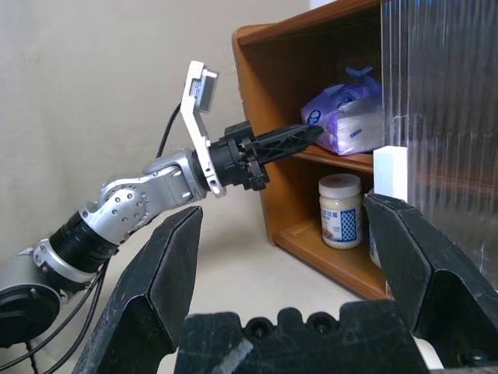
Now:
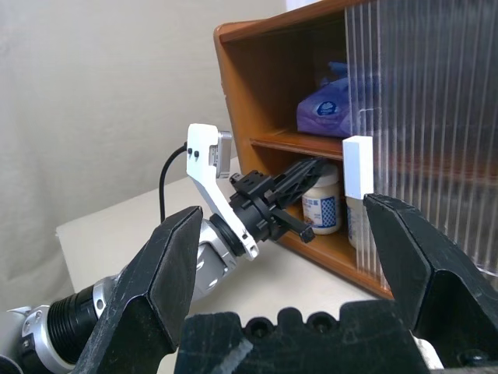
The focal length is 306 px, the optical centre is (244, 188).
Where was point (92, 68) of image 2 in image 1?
[113, 71]
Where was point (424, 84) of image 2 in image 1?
[463, 89]
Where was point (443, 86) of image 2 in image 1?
[485, 91]
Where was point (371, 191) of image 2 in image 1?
hidden
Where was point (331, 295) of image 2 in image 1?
hidden
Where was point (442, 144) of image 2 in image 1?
[482, 157]
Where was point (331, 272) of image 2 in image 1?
[350, 290]
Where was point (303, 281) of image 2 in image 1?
[318, 299]
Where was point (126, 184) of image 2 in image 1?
hidden
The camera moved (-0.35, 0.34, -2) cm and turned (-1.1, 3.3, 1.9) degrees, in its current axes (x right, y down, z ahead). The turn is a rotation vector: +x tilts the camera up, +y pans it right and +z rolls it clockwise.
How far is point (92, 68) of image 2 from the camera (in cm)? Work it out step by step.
Same point in image 1: (113, 71)
Lens distortion: small
Corrected for the turn = (113, 71) rotated by (1.1, -3.3, -1.9) degrees = (86, 66)
Disparity in x = 86 − 92 = -6 px, too small to triangulate
Estimated depth ≈ 78.3 cm
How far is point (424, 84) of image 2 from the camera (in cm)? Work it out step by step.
Same point in image 1: (463, 89)
Lens distortion: small
Corrected for the turn = (463, 89) rotated by (1.1, -3.3, -1.9) degrees = (435, 80)
Disparity in x = 435 − 424 = 11 px
Pixels from centre = 435 − 244 = 191 px
Depth = (focal length × move right − pixels from centre × move ahead) / disparity = (306 × (-0.35) − 191 × (-2)) / 11 = (-107.1 − (-382)) / 11 = 274.9 / 11 = 25.0 cm
